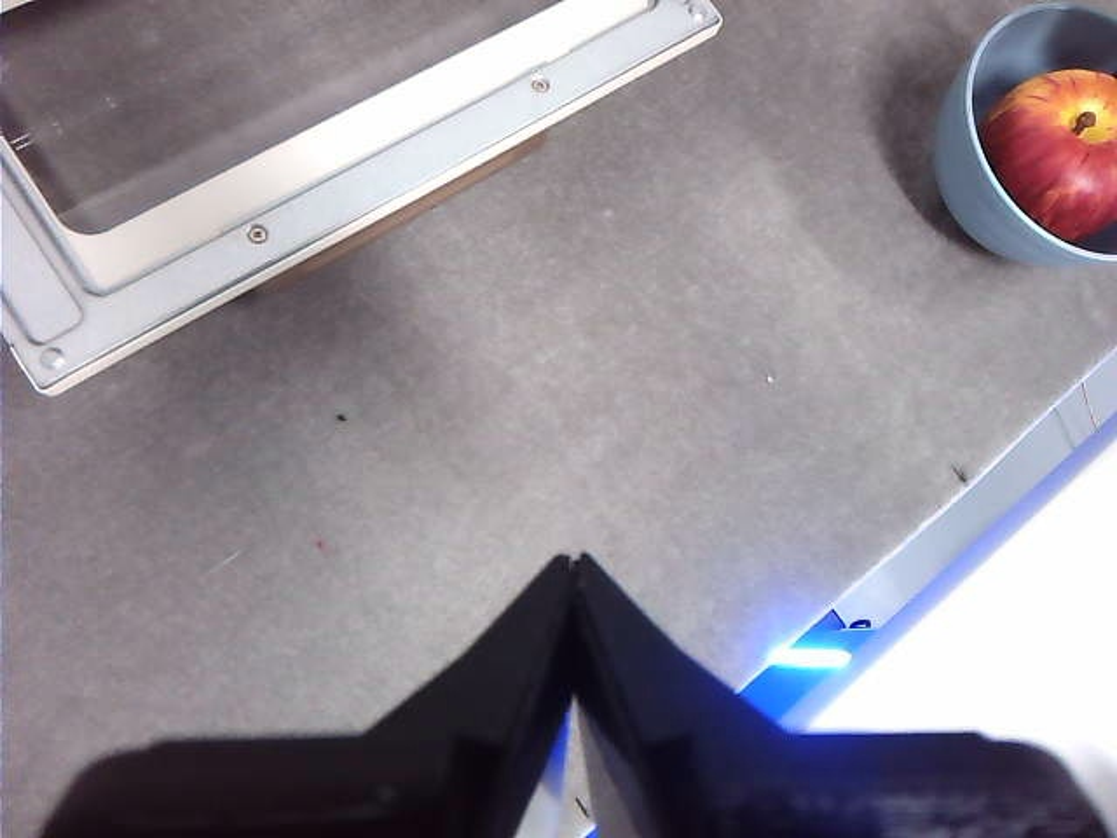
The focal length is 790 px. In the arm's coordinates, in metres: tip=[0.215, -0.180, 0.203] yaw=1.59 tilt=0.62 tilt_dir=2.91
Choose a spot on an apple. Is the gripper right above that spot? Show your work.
Apple: pixel (1058, 147)
Going straight down, the gripper lands at: (489, 614)
Gap right in the picture ≈ 0.242 m
Gap up in the picture ≈ 0.197 m
Picture right, in the arm's axes = (cos(yaw), sin(yaw)) = (cos(1.59), sin(1.59)) = (-0.019, 1.000)
Picture up, in the arm's axes = (-sin(yaw), cos(yaw)) = (-1.000, -0.019)
Move = gap right × picture right + gap up × picture up = 0.242 × (-0.019, 1.000) + 0.197 × (-1.000, -0.019) = (-0.202, 0.238) m
Goal = tip + move = (0.215, -0.180) + (-0.202, 0.238) = (0.013, 0.058) m
Length of the move = √((-0.202)² + 0.238²) = 0.312 m
Lined up (within 0.02 m)? 0.312 ≥ 0.02, so no
